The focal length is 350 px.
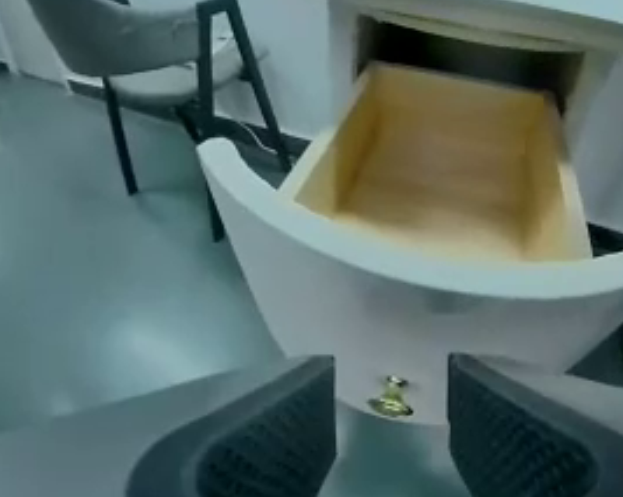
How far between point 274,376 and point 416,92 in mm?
391

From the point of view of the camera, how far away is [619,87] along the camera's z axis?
22.32 inches

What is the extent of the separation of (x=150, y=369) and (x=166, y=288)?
0.798ft

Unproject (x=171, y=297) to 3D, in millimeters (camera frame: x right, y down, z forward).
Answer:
(-397, 144, 1020)

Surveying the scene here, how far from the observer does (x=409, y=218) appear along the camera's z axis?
1.211 ft

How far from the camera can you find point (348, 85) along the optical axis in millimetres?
395

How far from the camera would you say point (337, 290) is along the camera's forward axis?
0.154 m

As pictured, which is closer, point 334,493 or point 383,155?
point 383,155

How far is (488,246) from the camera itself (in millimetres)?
336

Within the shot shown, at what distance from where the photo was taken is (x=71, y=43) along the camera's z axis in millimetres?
646

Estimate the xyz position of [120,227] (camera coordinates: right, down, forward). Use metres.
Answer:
(-0.675, -0.056, 1.225)

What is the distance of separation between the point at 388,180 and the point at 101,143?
1.672 m

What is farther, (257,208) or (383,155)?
(383,155)

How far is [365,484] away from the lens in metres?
0.669

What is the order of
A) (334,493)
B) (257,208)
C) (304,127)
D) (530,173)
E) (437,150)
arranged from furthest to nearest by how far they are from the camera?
(304,127) > (334,493) > (437,150) > (530,173) > (257,208)

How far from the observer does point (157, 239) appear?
3.848ft

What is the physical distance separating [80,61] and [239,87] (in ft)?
2.041

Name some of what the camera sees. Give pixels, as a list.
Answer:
- little brass knob (395, 395)
